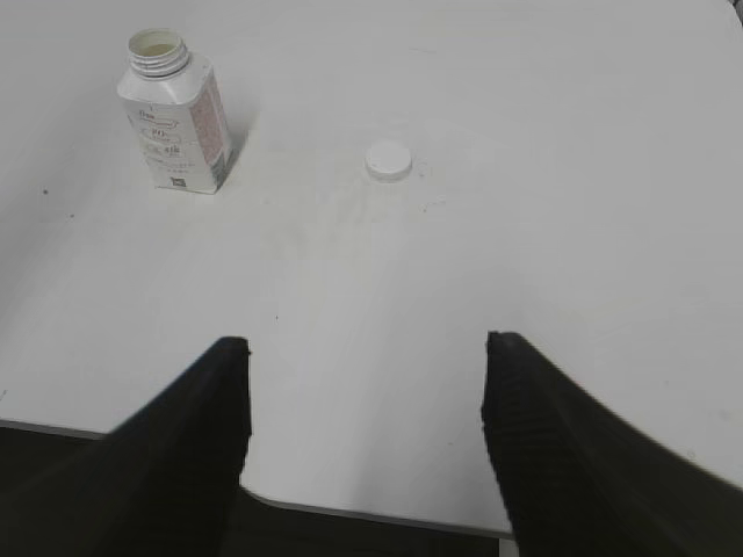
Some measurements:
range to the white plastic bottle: 39 cm.
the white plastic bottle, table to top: 12 cm.
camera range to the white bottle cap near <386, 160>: 48 cm.
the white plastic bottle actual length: 12 cm.
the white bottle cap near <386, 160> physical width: 4 cm.
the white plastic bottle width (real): 6 cm.
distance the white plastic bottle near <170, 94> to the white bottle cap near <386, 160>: 18 cm.
